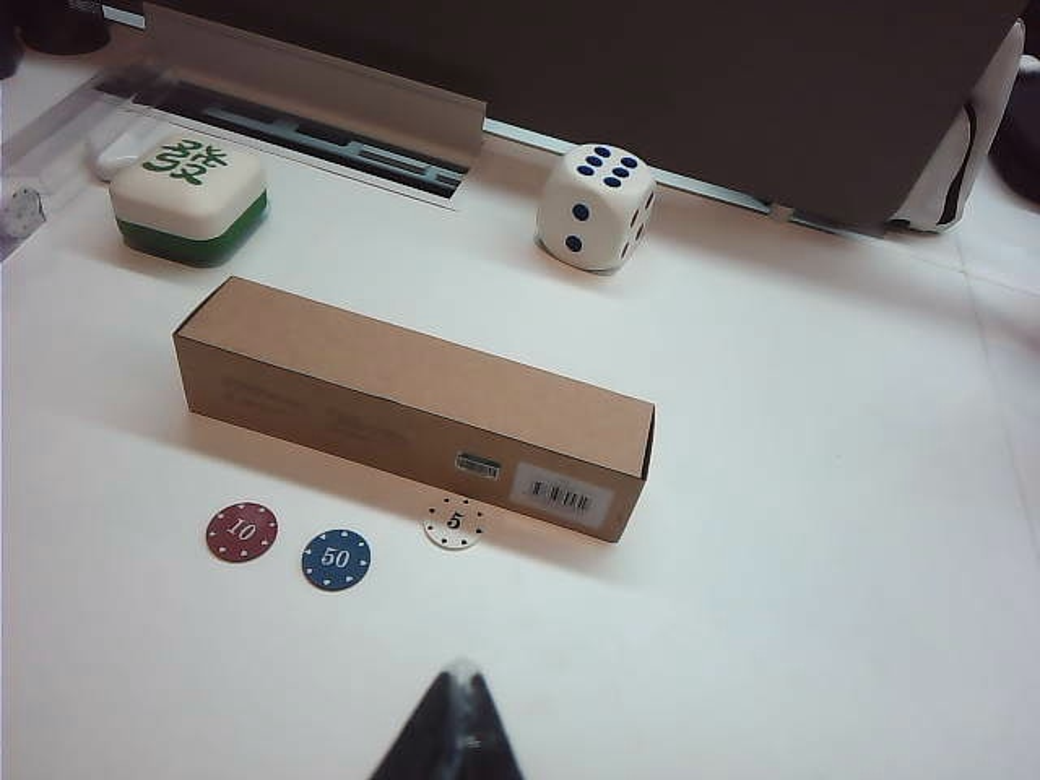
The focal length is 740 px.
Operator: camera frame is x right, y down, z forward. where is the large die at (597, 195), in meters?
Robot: 0.056, -0.159, 0.612
